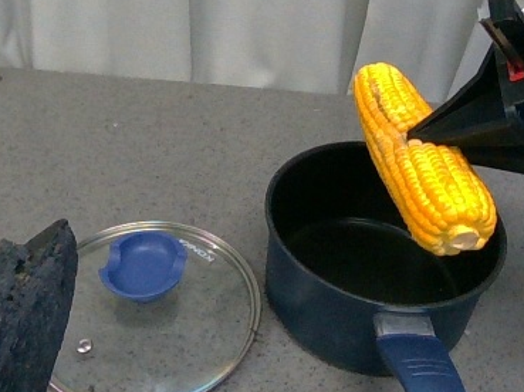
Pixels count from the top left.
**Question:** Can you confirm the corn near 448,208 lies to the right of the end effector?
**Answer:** yes

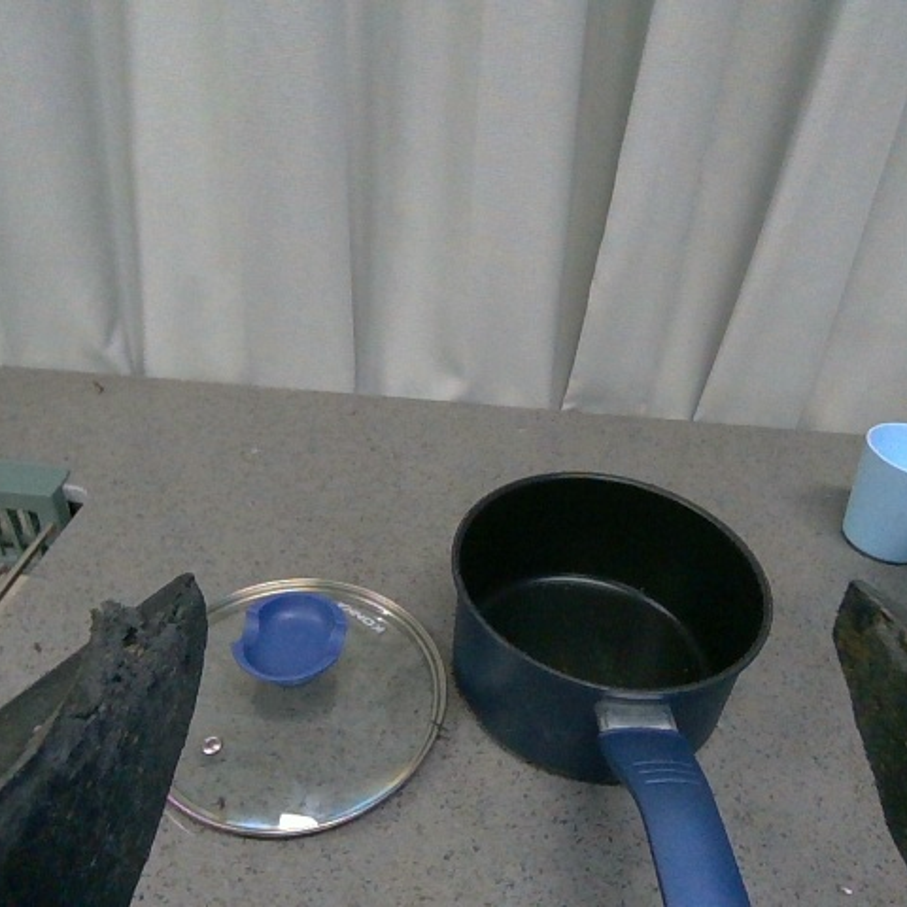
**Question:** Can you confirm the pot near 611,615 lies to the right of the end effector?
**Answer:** yes

